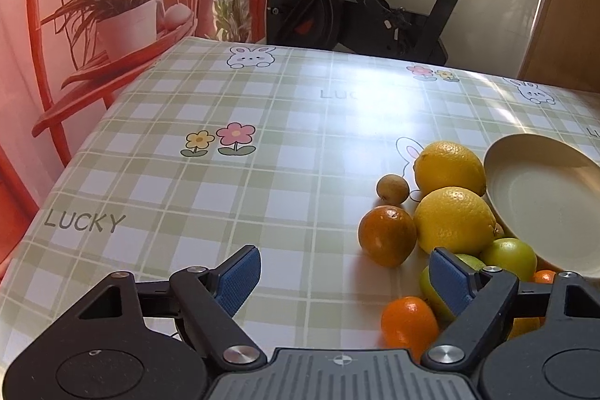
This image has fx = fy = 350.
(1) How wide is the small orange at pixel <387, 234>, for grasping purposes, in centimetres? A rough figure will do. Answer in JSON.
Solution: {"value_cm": 4}
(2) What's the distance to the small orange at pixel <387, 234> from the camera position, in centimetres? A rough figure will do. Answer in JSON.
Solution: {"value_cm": 23}
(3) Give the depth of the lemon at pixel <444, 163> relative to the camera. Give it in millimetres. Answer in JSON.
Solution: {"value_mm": 273}
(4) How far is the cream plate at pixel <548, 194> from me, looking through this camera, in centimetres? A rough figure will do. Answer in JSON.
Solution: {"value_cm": 32}
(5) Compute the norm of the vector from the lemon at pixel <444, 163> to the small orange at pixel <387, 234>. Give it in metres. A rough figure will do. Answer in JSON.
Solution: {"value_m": 0.08}
